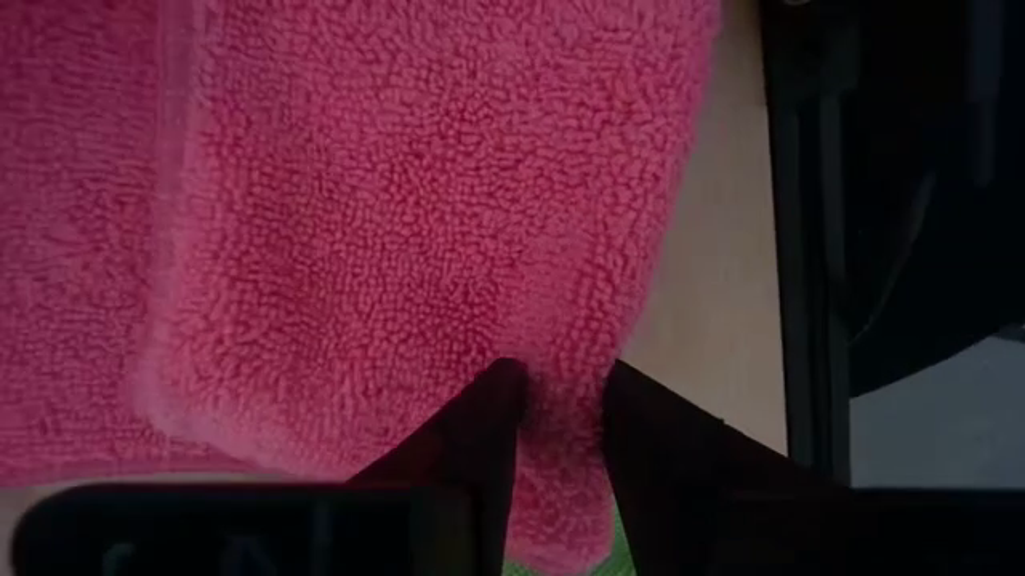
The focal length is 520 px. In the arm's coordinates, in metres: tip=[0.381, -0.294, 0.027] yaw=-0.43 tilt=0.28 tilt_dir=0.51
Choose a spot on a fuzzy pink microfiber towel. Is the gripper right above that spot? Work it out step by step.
Fuzzy pink microfiber towel: pixel (433, 208)
Spot straight below the gripper: (564, 382)
Error right in the picture ≈ -0.027 m
Error up in the picture ≈ 0.036 m
Picture right, in the arm's axes = (cos(yaw), sin(yaw)) = (cos(-0.43), sin(-0.43)) = (0.909, -0.417)
Picture up, in the arm's axes = (-sin(yaw), cos(yaw)) = (0.417, 0.909)
Move = error right × picture right + error up × picture up = -0.027 × (0.909, -0.417) + 0.036 × (0.417, 0.909) = (-0.010, 0.044) m
Target = tip + move = (0.381, -0.294) + (-0.010, 0.044) = (0.371, -0.250) m
Distance to move = √((-0.010)² + 0.044²) = 0.045 m
Lined up (within 0.02 m)? 0.045 ≥ 0.02, so no
